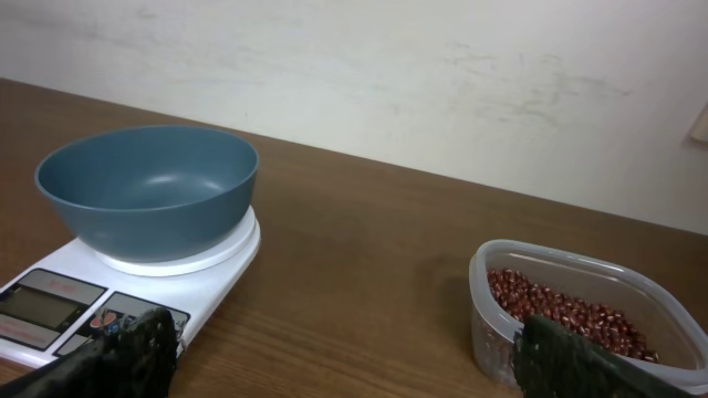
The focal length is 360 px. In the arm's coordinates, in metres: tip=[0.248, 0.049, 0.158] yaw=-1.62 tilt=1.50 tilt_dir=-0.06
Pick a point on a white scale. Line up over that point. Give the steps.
White scale: pixel (80, 285)
Going straight down, the gripper lands: below the picture
Gap right in the picture: about -0.200 m
Gap up in the picture: about 0.145 m
Picture right, in the arm's axes = (cos(yaw), sin(yaw)) = (cos(-1.62), sin(-1.62)) = (-0.049, -0.999)
Picture up, in the arm's axes = (-sin(yaw), cos(yaw)) = (0.999, -0.049)
Move = gap right * picture right + gap up * picture up = -0.200 * (-0.049, -0.999) + 0.145 * (0.999, -0.049) = (0.155, 0.193) m
Target = tip + move = (0.248, 0.049) + (0.155, 0.193) = (0.403, 0.242) m
Length of the move = sqrt(0.155^2 + 0.193^2) = 0.248 m
Lined up already (within 0.02 m)? 0.248 >= 0.02, so no
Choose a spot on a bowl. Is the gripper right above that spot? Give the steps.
Bowl: pixel (146, 187)
Going straight down, the gripper lands: below the picture
Gap right in the picture: about -0.202 m
Gap up in the picture: about 0.262 m
Picture right, in the arm's axes = (cos(yaw), sin(yaw)) = (cos(-1.62), sin(-1.62)) = (-0.049, -0.999)
Picture up, in the arm's axes = (-sin(yaw), cos(yaw)) = (0.999, -0.049)
Move = gap right * picture right + gap up * picture up = -0.202 * (-0.049, -0.999) + 0.262 * (0.999, -0.049) = (0.272, 0.189) m
Target = tip + move = (0.248, 0.049) + (0.272, 0.189) = (0.520, 0.238) m
Length of the move = sqrt(0.272^2 + 0.189^2) = 0.331 m
Lined up (within 0.02 m)? 0.331 >= 0.02, so no
